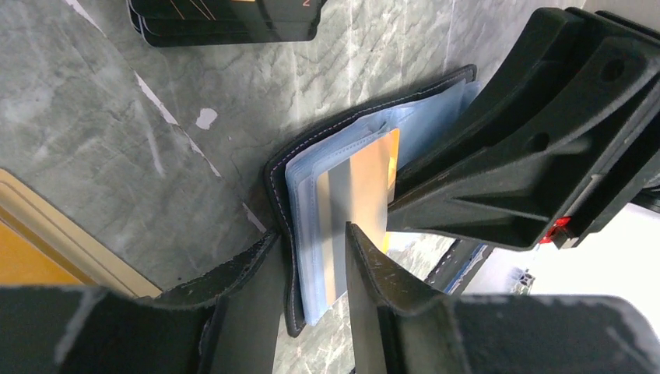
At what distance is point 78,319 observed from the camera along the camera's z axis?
3.2 cm

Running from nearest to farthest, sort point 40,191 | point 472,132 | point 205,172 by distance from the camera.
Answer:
point 40,191, point 205,172, point 472,132

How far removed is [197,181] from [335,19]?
0.08 m

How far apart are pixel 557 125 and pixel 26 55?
0.17 m

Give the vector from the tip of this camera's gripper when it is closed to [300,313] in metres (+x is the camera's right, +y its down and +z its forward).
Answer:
(-0.010, 0.049, 0.031)

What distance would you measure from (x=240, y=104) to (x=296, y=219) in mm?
50

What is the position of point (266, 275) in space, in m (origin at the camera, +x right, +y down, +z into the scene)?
(-0.019, 0.026, 0.101)

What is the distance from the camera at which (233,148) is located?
4.66 inches

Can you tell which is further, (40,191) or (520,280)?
(520,280)

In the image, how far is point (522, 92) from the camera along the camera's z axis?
0.15 m

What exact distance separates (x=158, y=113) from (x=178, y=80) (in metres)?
0.01

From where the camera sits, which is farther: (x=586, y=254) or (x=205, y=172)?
(x=586, y=254)

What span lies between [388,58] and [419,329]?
13.7cm

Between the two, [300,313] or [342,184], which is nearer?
[342,184]

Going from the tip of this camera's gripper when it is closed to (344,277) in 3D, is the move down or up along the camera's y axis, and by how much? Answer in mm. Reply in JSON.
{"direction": "down", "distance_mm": 30}

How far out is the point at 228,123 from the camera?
11.3 centimetres

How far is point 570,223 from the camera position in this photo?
6.51 inches

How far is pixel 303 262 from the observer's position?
0.15 metres

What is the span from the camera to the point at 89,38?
0.260ft

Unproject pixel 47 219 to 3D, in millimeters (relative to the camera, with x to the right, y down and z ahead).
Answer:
(-74, 8, 87)

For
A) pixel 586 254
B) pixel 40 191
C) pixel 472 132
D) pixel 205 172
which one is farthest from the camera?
pixel 586 254

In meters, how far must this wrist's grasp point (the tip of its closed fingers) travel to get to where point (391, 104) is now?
0.07

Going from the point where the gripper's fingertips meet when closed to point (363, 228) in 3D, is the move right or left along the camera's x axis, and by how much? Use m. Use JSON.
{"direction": "right", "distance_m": 0.024}

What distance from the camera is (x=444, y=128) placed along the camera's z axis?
0.643 ft

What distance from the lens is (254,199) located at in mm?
135

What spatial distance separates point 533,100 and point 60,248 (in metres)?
0.19

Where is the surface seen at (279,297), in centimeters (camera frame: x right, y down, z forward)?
(-1.9, 4.1, 12.7)
